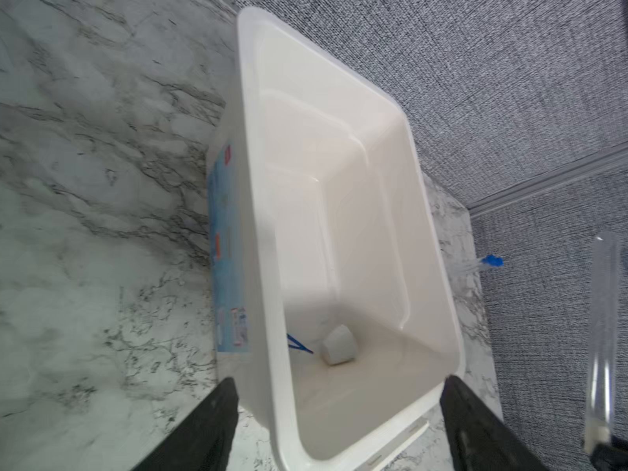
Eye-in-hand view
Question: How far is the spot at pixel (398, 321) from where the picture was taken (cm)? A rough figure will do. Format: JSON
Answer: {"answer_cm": 33}

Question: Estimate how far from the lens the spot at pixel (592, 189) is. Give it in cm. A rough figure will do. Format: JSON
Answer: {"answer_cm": 67}

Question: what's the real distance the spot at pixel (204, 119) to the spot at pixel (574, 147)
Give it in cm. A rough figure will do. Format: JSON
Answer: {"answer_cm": 91}

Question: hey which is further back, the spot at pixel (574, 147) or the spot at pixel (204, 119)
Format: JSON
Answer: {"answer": "spot at pixel (574, 147)"}

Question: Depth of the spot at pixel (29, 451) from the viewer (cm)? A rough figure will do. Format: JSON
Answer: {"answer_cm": 21}

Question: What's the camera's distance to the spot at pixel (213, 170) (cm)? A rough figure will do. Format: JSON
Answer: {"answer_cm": 31}

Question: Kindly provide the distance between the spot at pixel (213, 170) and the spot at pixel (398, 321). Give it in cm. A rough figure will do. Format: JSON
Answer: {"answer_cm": 28}

